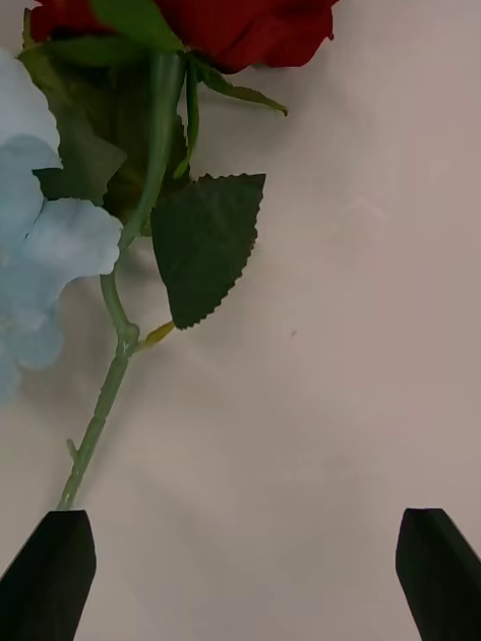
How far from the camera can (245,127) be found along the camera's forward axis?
0.134 metres

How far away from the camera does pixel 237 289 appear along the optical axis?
151mm

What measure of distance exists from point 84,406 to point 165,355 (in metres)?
0.042

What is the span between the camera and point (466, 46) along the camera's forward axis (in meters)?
0.127

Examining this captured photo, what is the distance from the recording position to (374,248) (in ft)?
0.481

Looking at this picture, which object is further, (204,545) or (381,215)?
(204,545)

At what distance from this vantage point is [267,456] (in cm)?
17.4

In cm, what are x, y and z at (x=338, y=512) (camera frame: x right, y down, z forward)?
(4.5, 8.9, 18.4)

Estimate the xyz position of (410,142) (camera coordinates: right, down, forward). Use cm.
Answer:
(5.7, -6.0, 13.5)

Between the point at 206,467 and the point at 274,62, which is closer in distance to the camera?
the point at 274,62

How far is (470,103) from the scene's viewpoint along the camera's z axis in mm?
132

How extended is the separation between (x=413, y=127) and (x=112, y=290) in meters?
0.116

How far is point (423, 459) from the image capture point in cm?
17.5

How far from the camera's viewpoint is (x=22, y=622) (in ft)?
0.231

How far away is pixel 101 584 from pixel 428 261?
21.5cm

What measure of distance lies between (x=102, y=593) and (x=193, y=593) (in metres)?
0.047

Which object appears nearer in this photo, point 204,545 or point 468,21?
point 468,21

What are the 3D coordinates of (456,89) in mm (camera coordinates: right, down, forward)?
(70, -76, 130)

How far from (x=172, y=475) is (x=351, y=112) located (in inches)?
6.30

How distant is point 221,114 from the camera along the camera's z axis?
0.435 feet

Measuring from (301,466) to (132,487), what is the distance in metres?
0.077
